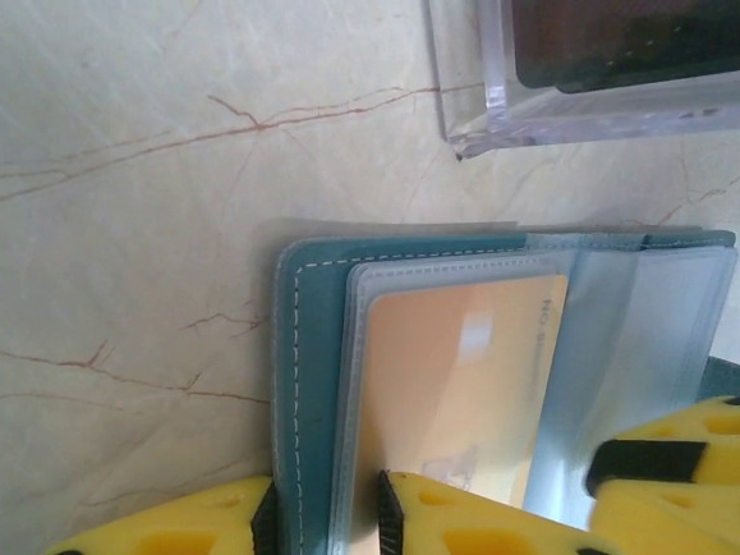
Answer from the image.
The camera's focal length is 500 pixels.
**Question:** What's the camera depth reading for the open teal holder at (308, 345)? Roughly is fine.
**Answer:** 8 centimeters

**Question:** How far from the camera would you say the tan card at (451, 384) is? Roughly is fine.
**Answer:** 9 centimeters

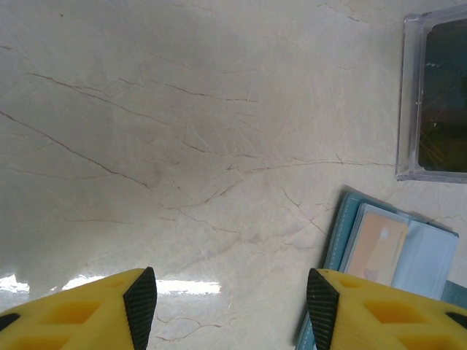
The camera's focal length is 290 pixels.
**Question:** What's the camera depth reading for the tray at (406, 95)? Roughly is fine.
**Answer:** 19 centimeters

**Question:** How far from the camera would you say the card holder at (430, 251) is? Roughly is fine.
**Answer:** 22 centimeters

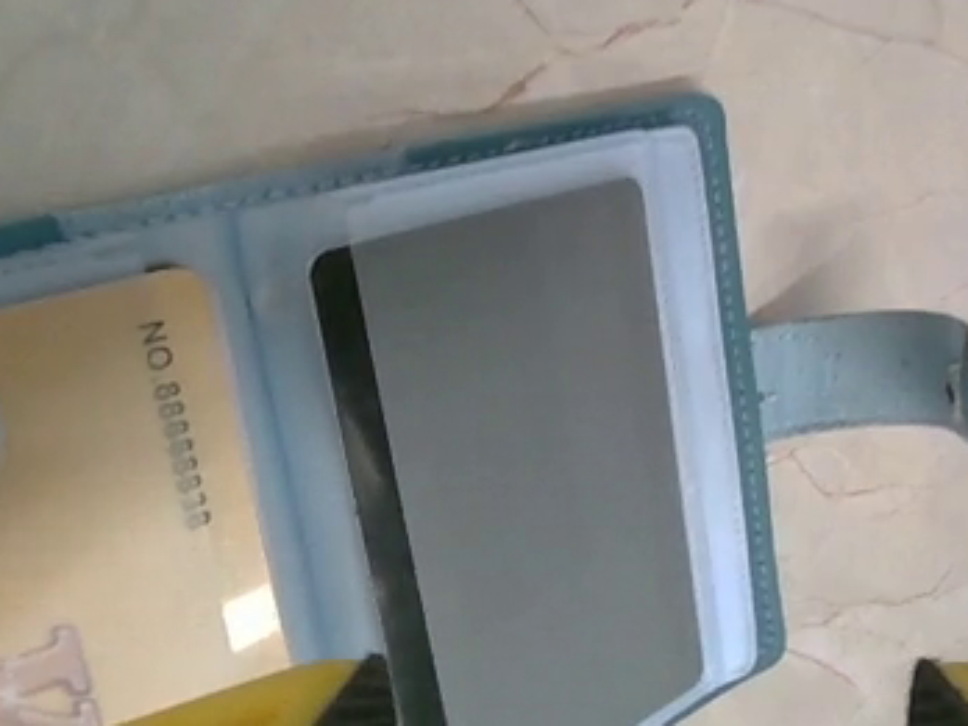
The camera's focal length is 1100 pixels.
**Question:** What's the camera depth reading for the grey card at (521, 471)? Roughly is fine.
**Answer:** 16 centimeters

